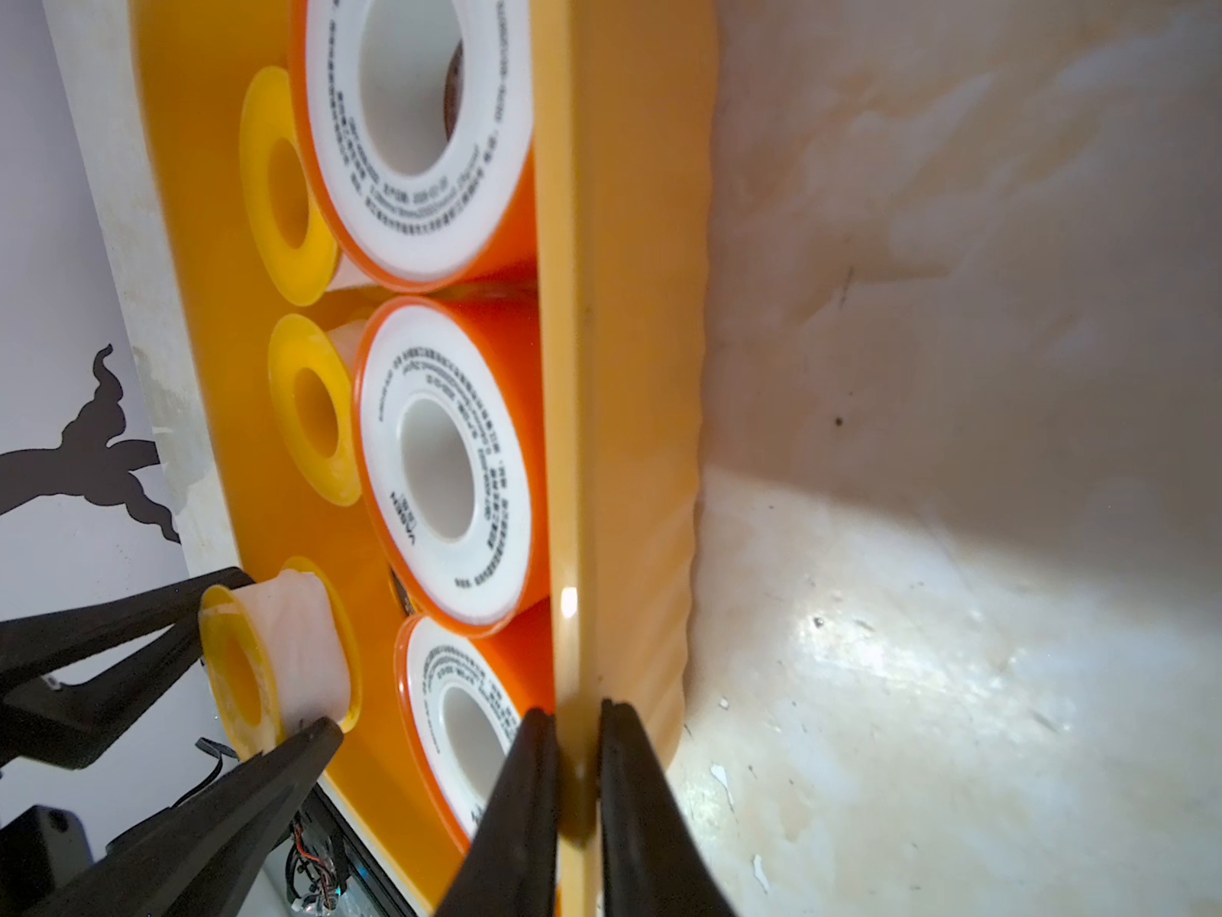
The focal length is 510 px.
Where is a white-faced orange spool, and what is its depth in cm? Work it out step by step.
Pixel: (450, 396)
Endpoints: (443, 303), (456, 632)
Apparent size = sqrt((456 - 443)^2 + (632 - 303)^2) = 329 px
Actual size: about 7.0 cm
Depth = focal length * actual size / apparent size = 510 * 7.0 / 329 = 10.9 cm
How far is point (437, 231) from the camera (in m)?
0.099
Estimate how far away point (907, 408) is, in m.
0.099
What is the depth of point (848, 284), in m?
0.101
